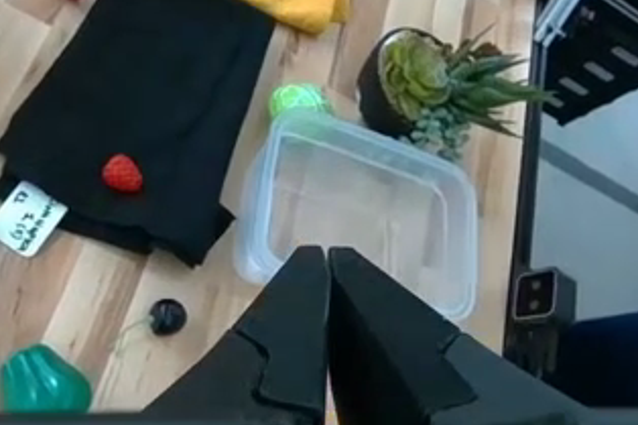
- the white tag at pixel (21, 224) camera range: 17 inches
